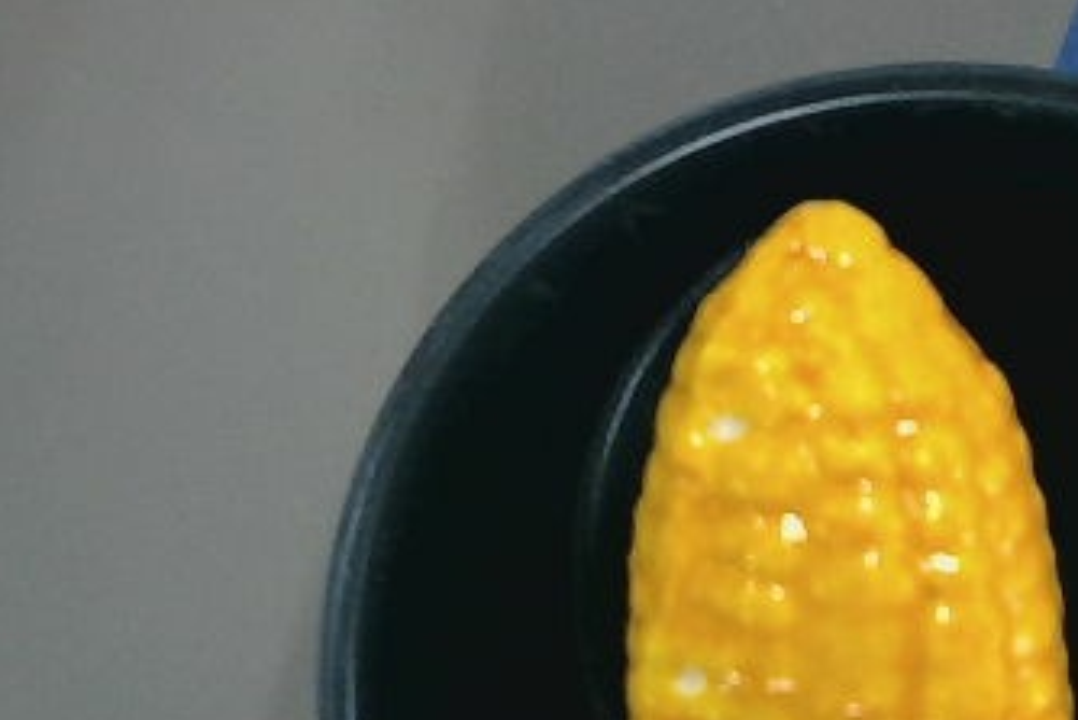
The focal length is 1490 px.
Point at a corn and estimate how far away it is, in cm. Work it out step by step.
Position in the image: (847, 611)
Edge pixels: (630, 571), (1053, 571)
Size in pixels = 1053 − 630 = 423 px
True size ≈ 5.4 cm
Distance from the camera = focal length × true size / size in pixels = 1490 × 5.4 / 423 = 19.0 cm
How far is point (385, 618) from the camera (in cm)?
21.5
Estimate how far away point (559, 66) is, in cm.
29.9
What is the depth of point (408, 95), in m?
0.306
